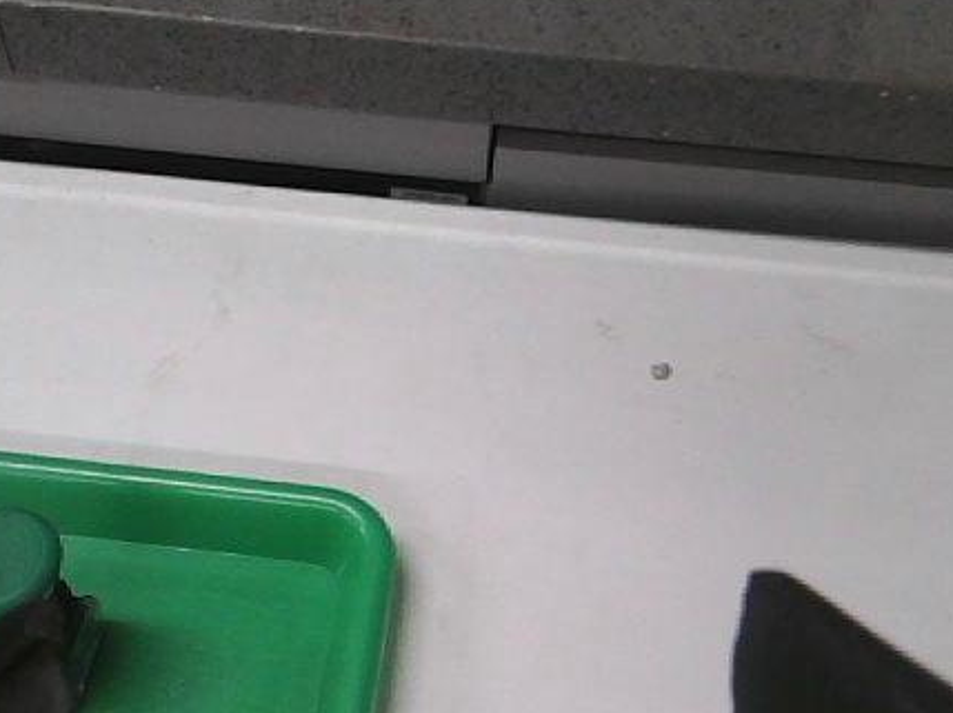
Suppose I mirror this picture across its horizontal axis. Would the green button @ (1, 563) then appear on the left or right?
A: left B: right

A

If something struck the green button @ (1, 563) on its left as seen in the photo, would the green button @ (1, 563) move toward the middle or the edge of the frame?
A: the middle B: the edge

A

